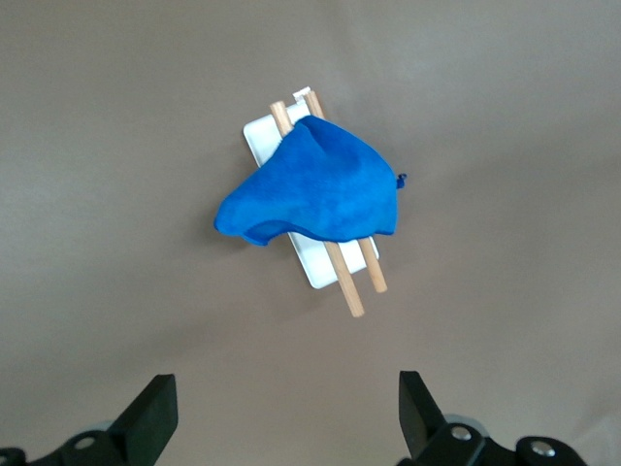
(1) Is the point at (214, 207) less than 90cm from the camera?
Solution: yes
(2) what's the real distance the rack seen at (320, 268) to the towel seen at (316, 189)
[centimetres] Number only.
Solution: 19.2
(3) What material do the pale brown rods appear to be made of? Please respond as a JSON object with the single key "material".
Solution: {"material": "wood"}
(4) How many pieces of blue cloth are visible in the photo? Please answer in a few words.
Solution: One piece of cloth.
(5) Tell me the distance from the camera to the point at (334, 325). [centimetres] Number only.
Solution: 55.2
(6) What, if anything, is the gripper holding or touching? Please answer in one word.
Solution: Nothing
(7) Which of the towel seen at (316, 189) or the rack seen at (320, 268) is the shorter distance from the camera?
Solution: towel
